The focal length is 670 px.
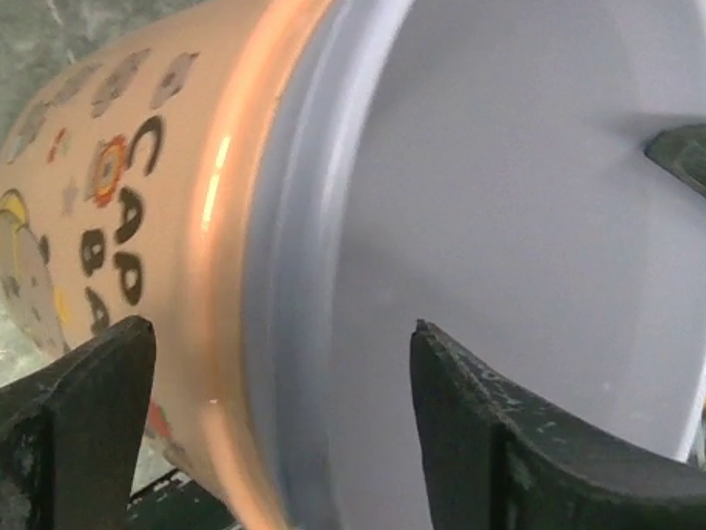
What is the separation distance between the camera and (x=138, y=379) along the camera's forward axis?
0.13 meters

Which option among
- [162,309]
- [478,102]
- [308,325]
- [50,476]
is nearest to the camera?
[50,476]

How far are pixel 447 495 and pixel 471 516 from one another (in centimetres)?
1.6

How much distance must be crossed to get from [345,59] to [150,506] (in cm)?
38.9

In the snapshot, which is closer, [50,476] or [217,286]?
[50,476]

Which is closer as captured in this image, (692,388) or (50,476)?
(50,476)

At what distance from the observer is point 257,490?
15.7cm

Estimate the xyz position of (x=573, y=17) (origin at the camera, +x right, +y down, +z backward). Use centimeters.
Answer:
(8.4, -9.5, -25.9)

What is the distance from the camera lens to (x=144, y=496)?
17.17 inches

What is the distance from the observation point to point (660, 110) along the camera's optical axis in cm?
28.1

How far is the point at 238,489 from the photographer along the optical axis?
0.529ft

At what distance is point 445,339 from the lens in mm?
129

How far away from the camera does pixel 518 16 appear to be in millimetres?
255

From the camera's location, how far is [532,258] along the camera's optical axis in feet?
0.99

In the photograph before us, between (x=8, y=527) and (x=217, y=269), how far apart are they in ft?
0.26

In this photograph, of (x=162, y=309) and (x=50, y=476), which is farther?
(x=162, y=309)

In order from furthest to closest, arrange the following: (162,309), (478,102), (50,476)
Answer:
1. (478,102)
2. (162,309)
3. (50,476)

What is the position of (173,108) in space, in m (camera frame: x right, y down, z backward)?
(-0.047, -0.041, -0.173)

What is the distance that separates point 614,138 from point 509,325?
0.301ft

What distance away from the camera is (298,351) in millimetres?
134

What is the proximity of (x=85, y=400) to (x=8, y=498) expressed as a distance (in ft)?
0.09

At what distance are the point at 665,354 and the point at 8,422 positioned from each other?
279mm

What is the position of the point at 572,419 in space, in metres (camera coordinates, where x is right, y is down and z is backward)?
(0.029, 0.021, -0.092)
